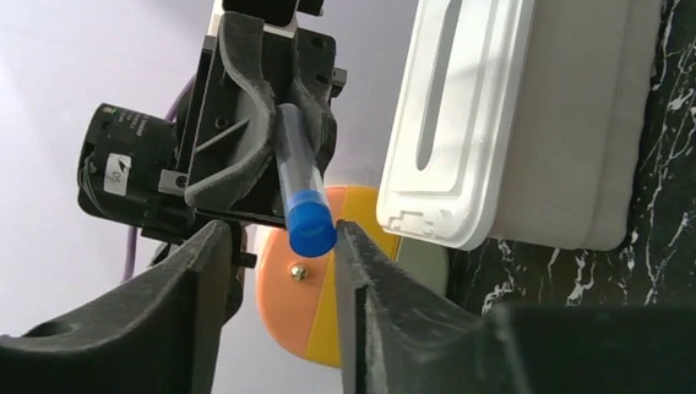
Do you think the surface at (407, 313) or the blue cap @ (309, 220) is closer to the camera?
the surface at (407, 313)
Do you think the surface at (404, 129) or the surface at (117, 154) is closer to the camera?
the surface at (117, 154)
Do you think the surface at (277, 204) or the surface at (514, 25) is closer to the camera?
the surface at (277, 204)
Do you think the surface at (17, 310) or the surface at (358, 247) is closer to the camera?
the surface at (358, 247)
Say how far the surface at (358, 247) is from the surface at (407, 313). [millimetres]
37 mm
